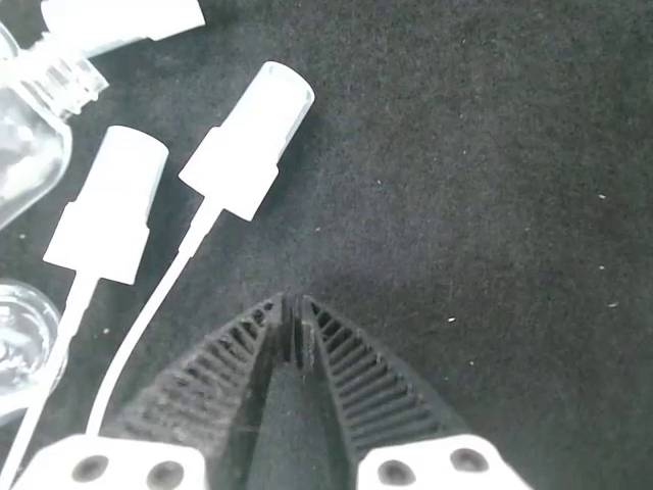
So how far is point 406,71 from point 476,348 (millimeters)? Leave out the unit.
87

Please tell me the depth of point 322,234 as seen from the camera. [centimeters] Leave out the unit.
14.0

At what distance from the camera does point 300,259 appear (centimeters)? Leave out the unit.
14.0

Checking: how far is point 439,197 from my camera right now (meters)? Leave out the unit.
0.142

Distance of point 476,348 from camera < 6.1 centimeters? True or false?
false

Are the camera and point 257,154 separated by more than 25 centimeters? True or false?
false

